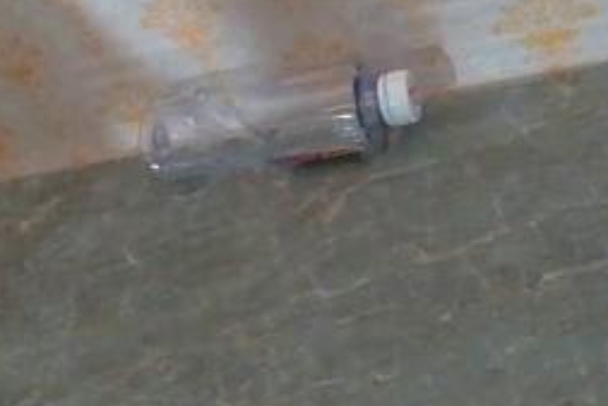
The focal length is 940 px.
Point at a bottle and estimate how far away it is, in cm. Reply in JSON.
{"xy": [255, 116], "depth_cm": 59.3}
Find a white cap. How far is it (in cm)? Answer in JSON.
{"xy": [395, 87], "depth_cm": 54.9}
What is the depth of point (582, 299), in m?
0.44
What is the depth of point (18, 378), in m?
0.57
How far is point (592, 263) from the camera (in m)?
0.45
